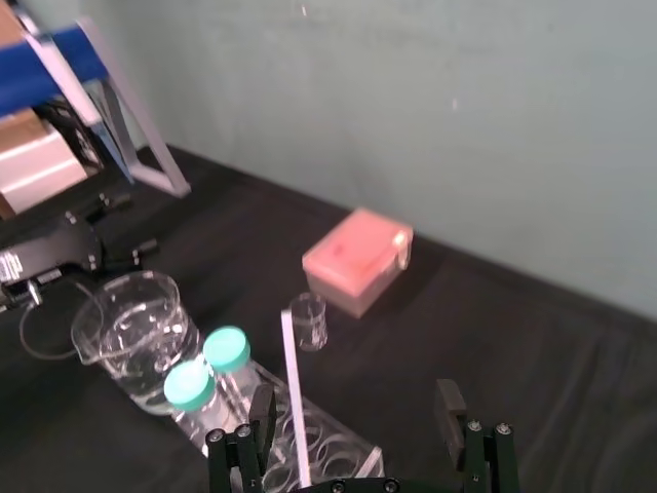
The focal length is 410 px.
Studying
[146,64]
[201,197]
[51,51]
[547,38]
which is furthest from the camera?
[146,64]

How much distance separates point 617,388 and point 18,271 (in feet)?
1.961

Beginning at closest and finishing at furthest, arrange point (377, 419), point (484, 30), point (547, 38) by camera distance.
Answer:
1. point (377, 419)
2. point (547, 38)
3. point (484, 30)

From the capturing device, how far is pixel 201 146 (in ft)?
4.351

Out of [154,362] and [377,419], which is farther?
[377,419]

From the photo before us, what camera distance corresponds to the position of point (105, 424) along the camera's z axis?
40.8 cm

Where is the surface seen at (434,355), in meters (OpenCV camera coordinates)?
(0.107, 0.108, 0.423)

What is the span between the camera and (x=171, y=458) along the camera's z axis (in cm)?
37.5

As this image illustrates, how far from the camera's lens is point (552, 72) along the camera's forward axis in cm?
58.6

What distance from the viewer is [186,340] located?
37.8cm

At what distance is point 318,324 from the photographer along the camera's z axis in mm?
420

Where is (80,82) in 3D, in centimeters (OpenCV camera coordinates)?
(-35.7, -24.2, 56.7)

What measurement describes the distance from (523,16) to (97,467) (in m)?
0.752

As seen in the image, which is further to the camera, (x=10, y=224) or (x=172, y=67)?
(x=172, y=67)

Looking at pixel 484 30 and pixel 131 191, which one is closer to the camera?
pixel 484 30

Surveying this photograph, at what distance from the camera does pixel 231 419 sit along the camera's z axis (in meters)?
0.332

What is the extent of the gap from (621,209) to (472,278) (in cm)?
34.6

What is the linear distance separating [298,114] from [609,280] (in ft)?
2.416

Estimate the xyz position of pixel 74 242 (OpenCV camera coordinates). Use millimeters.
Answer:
(-280, -11, 434)

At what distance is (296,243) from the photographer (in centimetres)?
57.9

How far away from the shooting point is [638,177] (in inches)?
23.69

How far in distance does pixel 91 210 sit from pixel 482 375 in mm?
470

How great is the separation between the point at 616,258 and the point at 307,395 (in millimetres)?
613
